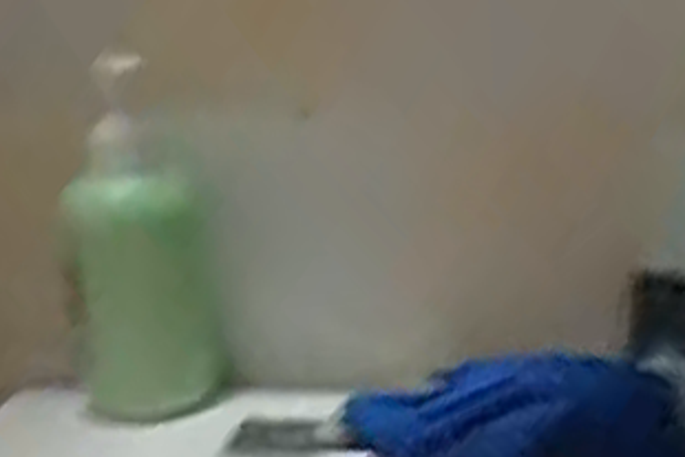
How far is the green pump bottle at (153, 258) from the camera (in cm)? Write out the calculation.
Opposite edges: (103, 52), (169, 419)
Real size ≈ 21.2 cm
Size in pixels = √((169 − 103)² + (419 − 52)²) = 373 px
Focal length ≈ 1430 px
Depth = focal length × real size / size in pixels = 1430 × 21.2 / 373 = 81.3 cm
